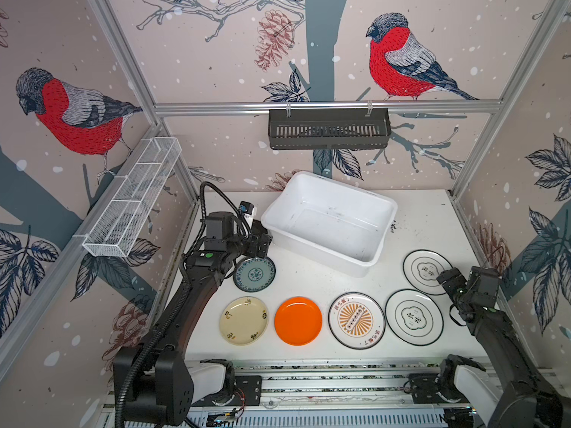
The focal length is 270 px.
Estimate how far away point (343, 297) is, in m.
0.904
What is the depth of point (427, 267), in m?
0.987
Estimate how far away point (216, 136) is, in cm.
105.7
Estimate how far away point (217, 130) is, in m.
1.037
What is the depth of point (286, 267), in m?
0.998
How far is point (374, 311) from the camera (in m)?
0.883
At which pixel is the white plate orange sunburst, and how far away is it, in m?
(356, 319), 0.870 m
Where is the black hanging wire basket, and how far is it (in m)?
(317, 129), 1.071 m
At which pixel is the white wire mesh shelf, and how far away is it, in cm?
(141, 177), 85.4 cm
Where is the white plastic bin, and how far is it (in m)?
(340, 224), 1.128 m
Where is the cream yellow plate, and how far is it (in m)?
(244, 318), 0.876 m
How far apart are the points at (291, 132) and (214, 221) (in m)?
0.476
